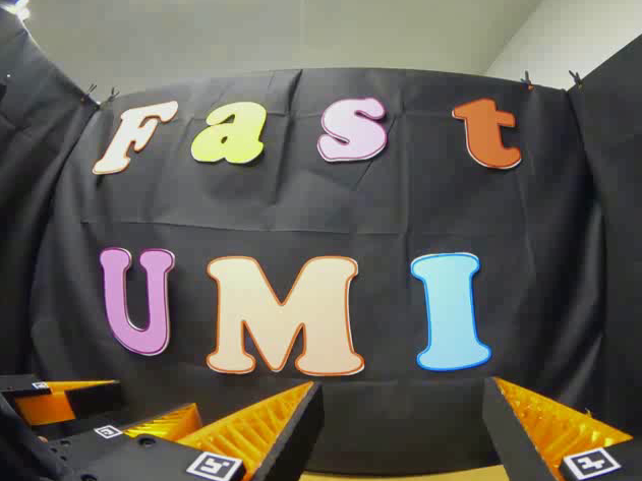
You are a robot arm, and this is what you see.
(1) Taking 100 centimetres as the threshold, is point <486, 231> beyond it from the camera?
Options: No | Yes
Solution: No
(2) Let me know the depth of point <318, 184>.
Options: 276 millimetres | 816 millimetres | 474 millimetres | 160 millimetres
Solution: 816 millimetres
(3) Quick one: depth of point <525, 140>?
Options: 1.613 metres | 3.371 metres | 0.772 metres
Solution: 0.772 metres
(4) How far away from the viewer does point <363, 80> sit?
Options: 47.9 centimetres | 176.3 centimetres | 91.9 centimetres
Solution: 91.9 centimetres
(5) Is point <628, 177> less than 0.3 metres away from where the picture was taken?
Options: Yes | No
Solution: No
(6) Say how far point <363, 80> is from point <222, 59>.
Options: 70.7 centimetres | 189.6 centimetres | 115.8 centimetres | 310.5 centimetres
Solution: 189.6 centimetres
